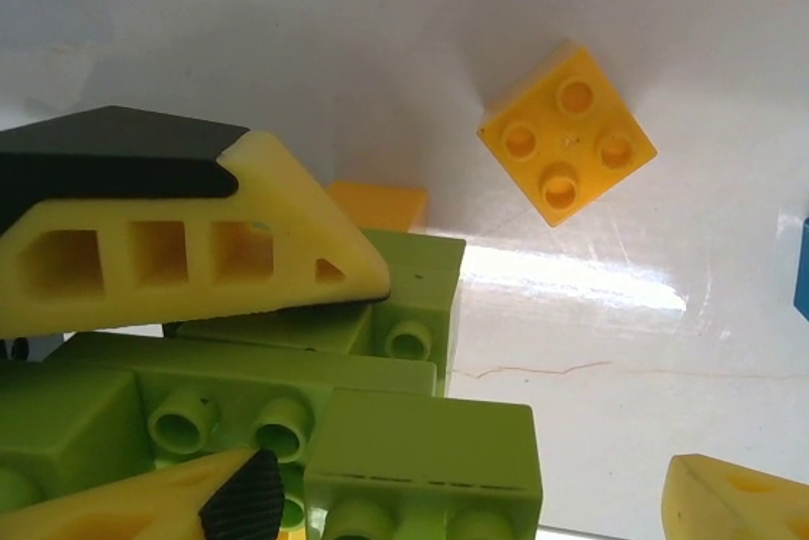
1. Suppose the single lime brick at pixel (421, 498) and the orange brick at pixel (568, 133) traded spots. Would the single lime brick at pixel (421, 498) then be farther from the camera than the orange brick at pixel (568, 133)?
yes
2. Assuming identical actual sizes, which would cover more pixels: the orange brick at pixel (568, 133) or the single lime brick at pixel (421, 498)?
the single lime brick
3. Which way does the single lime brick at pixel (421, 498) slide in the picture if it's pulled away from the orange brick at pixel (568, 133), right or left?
left
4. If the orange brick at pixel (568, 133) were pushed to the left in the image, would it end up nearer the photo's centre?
yes
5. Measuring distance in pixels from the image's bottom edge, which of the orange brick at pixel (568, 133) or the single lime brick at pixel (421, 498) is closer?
the single lime brick
